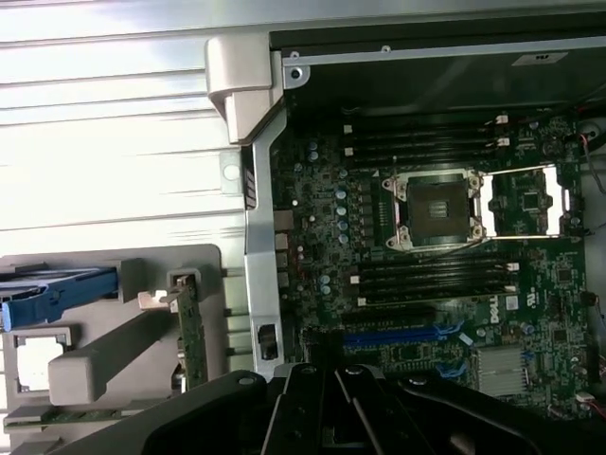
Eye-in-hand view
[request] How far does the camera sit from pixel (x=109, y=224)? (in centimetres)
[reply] Approx. 37.0 cm
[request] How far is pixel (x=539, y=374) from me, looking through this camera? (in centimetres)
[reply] Approx. 36.0 cm
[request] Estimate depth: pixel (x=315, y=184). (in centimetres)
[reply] Approx. 35.1 cm
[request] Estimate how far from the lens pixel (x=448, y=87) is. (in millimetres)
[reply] Approx. 289 mm
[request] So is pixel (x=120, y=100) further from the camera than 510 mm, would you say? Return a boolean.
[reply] False
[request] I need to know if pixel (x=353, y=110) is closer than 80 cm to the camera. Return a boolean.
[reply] True
